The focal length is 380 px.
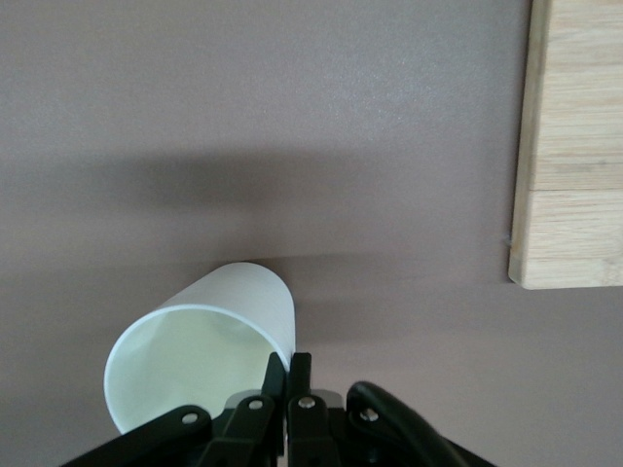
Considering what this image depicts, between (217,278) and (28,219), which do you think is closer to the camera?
(217,278)

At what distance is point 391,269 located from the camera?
8.53 inches

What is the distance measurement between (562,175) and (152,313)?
20.1cm

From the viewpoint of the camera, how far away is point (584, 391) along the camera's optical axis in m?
0.240

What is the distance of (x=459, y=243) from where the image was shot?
21.3 centimetres

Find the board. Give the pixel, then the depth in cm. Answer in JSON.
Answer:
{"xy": [573, 146], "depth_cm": 18.5}

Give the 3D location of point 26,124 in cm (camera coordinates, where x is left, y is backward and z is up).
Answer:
(14.8, -19.3, 5.8)

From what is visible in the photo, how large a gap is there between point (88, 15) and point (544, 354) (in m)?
0.316

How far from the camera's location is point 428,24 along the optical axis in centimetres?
18.4

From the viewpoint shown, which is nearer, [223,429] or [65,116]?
[223,429]

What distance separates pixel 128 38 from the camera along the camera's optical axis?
0.183 m

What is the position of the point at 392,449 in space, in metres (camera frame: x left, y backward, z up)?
(-0.020, -0.095, -0.055)

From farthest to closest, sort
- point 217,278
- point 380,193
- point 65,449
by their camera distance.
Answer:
point 65,449
point 380,193
point 217,278

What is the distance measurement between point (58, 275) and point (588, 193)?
0.292 meters

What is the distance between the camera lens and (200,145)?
0.197 m

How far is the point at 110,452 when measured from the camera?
9.5 cm

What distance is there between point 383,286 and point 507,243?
7.5 cm

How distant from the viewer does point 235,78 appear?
0.189 meters
